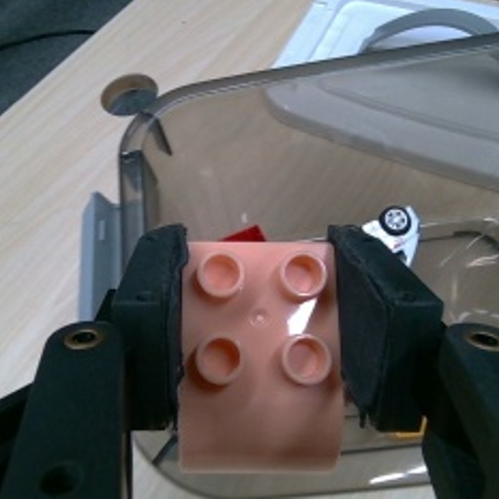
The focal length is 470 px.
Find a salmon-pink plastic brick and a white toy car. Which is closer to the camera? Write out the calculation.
Salmon-pink plastic brick: at (262, 401), depth ≈ 9.1 cm
White toy car: at (395, 228), depth ≈ 25.4 cm
Compare the depths: 9.1 < 25.4
Answer: salmon-pink plastic brick
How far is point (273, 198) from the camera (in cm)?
32.8
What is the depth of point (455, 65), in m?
0.205
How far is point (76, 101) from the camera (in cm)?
39.9
